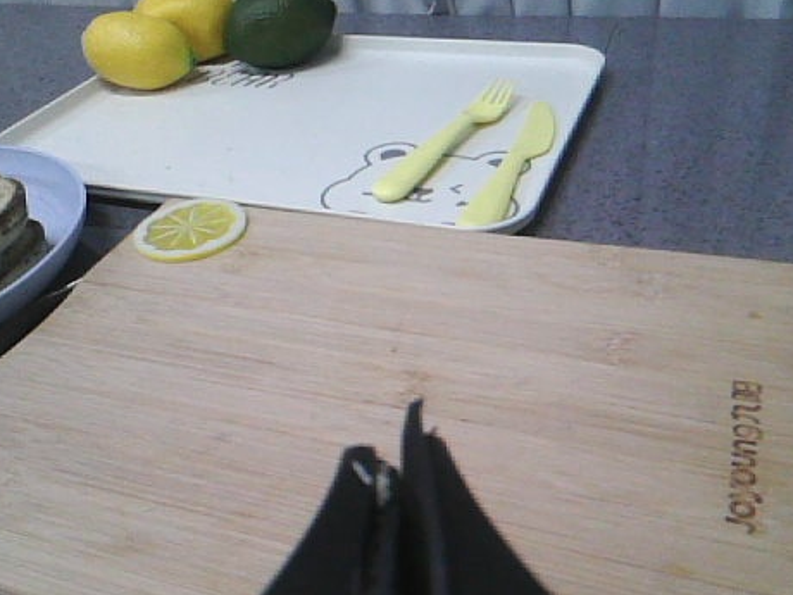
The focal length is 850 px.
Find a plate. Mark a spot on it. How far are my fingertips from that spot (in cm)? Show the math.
Where the fingertips would meet: at (402, 508), depth ≈ 11.7 cm
Plate: at (300, 140), depth ≈ 56.2 cm
Ahead = object depth - fingertip depth = 56.2 - 11.7 = 44.5 cm
Right of the fingertips ≈ -5.6 cm
Down from the fingertips ≈ -12.1 cm
Straight-line distance = √(ahead² + right² + down²) = √(44.5² + (-5.6)² + (-12.1)²) = 46.5 cm
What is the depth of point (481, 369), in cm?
33.5
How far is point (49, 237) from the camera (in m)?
0.474
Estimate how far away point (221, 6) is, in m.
0.676
